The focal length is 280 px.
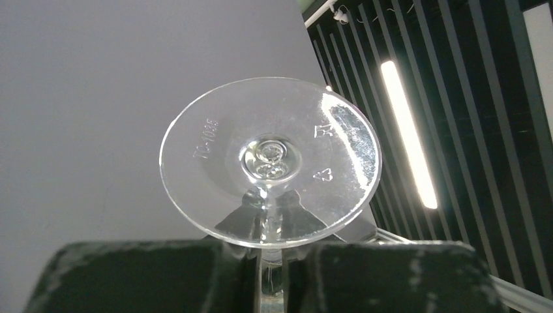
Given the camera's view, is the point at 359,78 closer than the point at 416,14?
No

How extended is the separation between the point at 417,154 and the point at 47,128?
2280mm

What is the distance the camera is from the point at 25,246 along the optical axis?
58.8 centimetres

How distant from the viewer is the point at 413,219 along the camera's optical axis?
8.488 ft

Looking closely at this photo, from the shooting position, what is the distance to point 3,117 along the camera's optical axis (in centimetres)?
56.9

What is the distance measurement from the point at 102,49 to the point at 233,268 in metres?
0.742

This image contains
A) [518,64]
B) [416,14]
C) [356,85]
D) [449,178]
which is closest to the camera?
[518,64]

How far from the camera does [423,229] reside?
252.2cm

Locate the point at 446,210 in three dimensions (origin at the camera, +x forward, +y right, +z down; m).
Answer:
(2.218, 1.338, 0.429)

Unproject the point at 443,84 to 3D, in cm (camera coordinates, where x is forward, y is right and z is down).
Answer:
(176.7, 105.0, -46.3)

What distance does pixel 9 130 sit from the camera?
0.572 metres

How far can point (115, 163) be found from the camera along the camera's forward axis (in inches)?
25.22

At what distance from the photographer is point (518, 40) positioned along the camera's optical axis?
4.600ft

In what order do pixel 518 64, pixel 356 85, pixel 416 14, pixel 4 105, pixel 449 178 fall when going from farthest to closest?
pixel 356 85
pixel 449 178
pixel 416 14
pixel 518 64
pixel 4 105

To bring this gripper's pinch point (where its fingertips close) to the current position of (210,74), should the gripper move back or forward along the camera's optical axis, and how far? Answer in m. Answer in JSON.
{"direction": "forward", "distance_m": 0.556}

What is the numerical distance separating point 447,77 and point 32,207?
2066mm

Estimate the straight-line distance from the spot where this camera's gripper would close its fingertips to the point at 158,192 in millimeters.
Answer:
603

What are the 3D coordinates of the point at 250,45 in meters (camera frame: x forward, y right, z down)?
(0.736, -0.075, -0.295)

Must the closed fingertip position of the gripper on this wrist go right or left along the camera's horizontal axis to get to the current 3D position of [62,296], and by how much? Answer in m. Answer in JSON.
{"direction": "left", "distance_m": 0.021}

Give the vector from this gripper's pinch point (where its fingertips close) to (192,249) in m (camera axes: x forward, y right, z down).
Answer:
(-0.115, -0.008, -0.006)

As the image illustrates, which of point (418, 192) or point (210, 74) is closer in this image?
point (210, 74)

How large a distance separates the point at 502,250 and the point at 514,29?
1432mm

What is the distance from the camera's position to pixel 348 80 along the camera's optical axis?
2723 millimetres

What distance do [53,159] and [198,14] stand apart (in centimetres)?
47.0

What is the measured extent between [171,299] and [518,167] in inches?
83.00

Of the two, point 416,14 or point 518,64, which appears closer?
point 518,64

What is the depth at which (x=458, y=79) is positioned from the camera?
177.6cm
